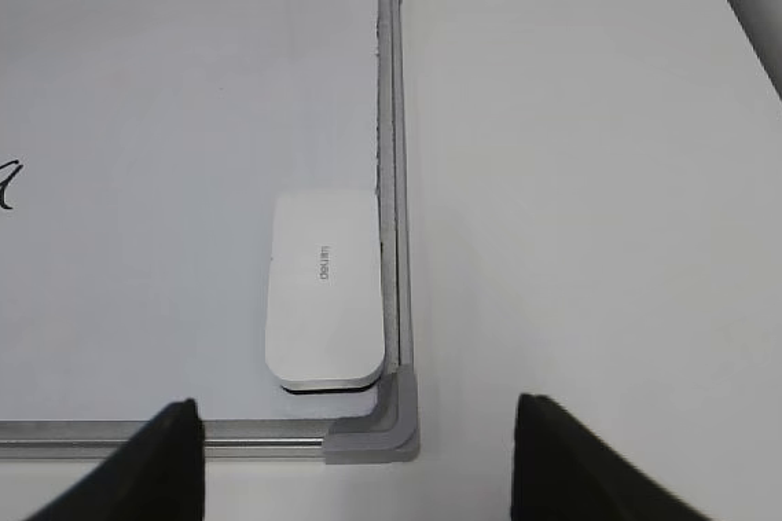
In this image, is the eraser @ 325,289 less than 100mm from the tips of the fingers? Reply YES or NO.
NO
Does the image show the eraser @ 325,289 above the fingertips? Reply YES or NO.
YES
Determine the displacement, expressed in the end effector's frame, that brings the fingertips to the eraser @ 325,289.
left 12mm, then down 73mm, then forward 244mm
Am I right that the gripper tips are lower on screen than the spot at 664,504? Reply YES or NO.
NO
